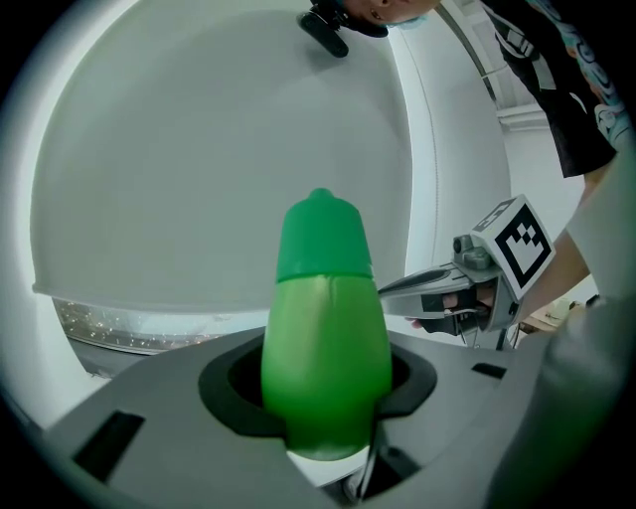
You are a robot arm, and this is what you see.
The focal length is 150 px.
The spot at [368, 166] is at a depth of 9.5 in.
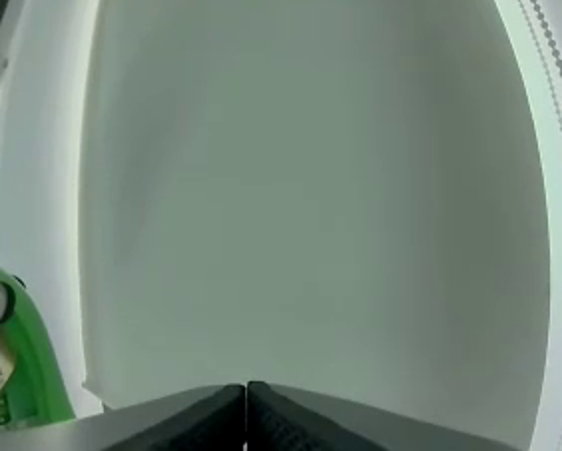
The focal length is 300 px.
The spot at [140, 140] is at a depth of 17.8 in.
